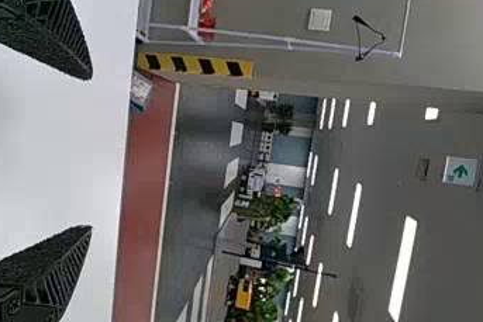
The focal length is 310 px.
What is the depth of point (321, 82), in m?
1.880
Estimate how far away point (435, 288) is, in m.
2.856
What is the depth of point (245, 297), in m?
9.003
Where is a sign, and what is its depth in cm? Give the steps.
Position in the image: (461, 170)
Edge pixels: (459, 185), (462, 158)
Apparent size = sqrt((462 - 459)^2 + (185 - 158)^2) = 27 px
True size: about 22.0 cm
Distance = focal length * true size / apparent size = 310 * 22.0 / 27 = 252.6 cm
